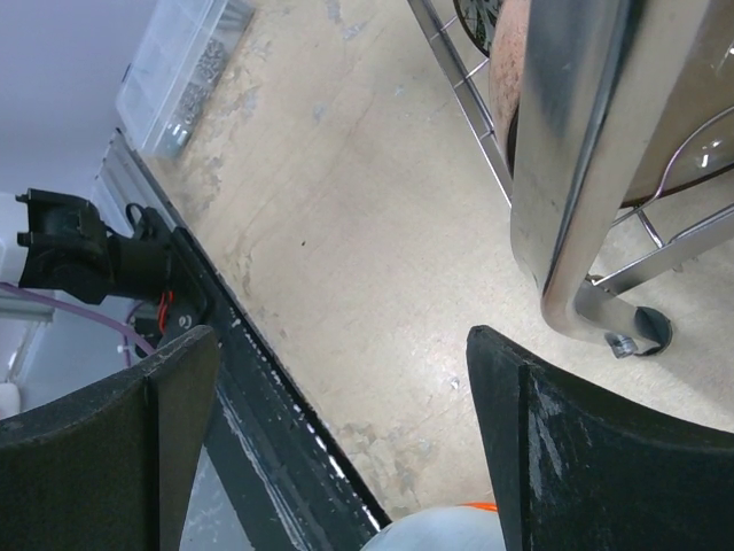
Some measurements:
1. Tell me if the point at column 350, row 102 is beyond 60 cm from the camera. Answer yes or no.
No
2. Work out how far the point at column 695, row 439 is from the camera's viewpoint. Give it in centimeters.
6.7 cm or so.
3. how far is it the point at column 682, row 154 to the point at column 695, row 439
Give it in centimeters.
17.0 cm
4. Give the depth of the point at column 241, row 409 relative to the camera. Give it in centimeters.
It's roughly 42.0 cm from the lens.
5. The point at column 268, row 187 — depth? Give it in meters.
It's roughly 0.451 m from the lens.
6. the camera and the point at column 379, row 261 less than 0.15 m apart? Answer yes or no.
No
